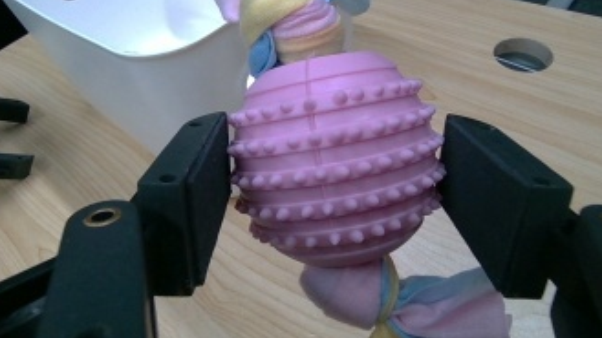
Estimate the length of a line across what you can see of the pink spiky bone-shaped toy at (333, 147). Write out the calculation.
True size: about 4.7 cm
Endpoints: (234, 183), (432, 113)
Apparent size = sqrt((432 - 234)^2 + (183 - 113)^2) = 210 px
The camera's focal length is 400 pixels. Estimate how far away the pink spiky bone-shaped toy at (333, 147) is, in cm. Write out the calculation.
Depth = focal length * true size / apparent size = 400 * 4.7 / 210 = 9.0 cm
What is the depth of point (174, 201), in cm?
6.9
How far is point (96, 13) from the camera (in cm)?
38.6
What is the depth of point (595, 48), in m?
0.35
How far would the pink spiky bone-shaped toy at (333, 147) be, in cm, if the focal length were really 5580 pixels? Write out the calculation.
Depth = focal length * true size / apparent size = 5580 * 4.7 / 210 = 124.9 cm
